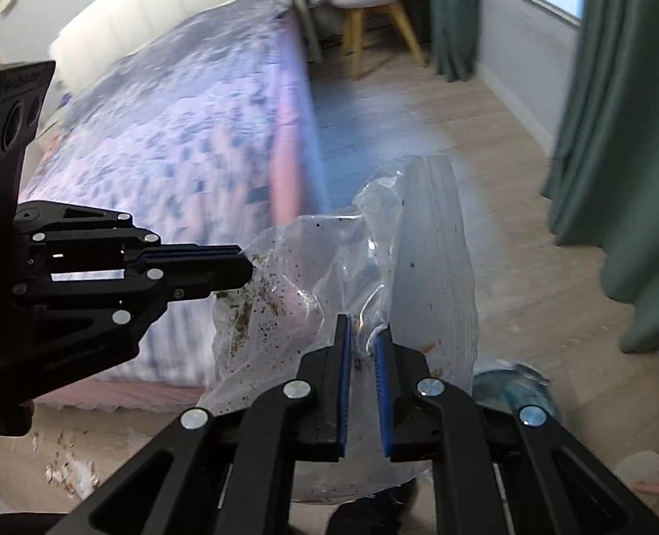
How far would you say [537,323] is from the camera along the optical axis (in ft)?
2.456

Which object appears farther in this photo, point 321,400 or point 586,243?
point 586,243

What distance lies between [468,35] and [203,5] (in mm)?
1609

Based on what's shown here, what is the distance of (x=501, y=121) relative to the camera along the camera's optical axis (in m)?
1.138

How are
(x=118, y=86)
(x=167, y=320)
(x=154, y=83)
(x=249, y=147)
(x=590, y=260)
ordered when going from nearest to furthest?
(x=167, y=320), (x=249, y=147), (x=590, y=260), (x=154, y=83), (x=118, y=86)

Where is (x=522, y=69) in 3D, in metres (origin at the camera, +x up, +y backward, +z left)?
(0.782, -0.958, -0.750)

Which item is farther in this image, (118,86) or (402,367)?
(118,86)

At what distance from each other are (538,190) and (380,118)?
2.456 ft

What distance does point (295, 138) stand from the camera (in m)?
0.656

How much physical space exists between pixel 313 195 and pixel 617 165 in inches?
28.59

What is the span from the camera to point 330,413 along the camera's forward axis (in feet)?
0.245

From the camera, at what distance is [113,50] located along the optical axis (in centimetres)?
154.6

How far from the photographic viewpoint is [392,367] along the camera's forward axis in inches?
3.60

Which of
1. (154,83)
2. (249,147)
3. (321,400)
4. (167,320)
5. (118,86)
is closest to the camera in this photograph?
(321,400)

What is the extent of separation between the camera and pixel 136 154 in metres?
0.814

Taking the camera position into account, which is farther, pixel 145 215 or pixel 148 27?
pixel 148 27

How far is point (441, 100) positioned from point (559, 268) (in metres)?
0.938

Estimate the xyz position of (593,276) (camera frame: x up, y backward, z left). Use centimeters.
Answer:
(-4.1, -74.4, -77.8)

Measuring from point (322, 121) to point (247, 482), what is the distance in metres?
1.546

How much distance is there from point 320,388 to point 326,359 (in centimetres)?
1.3

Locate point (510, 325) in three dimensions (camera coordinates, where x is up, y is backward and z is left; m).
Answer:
(-0.161, -0.772, -0.479)

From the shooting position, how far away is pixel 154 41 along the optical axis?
1511 millimetres

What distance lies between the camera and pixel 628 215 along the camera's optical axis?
0.591m
